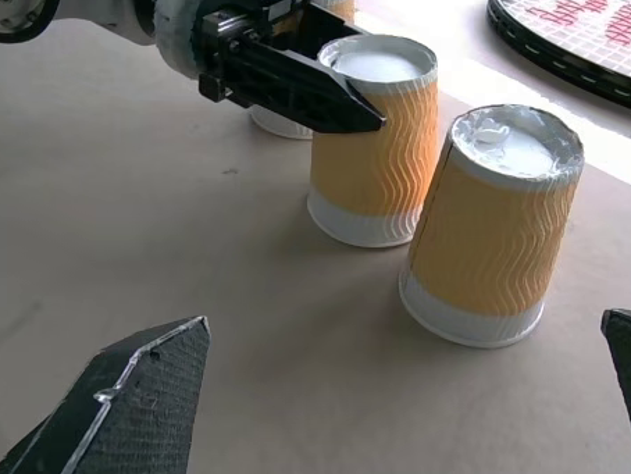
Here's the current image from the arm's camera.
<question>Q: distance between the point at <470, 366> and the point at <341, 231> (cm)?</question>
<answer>9.6</answer>
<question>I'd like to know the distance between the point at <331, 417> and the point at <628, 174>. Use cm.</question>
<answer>25.2</answer>
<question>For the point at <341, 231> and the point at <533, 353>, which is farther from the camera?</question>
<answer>point at <341, 231></answer>
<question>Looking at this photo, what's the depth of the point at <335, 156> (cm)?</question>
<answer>26.4</answer>
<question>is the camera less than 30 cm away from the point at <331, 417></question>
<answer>Yes</answer>
